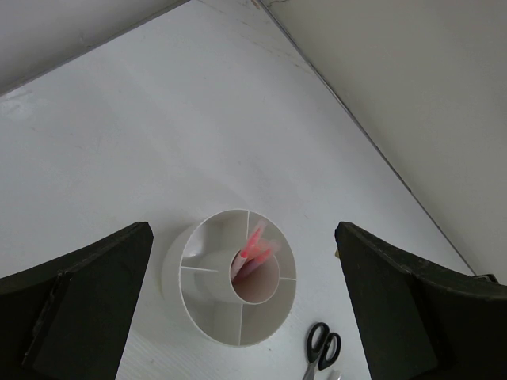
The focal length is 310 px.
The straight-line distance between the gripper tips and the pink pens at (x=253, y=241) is 16.1 centimeters.
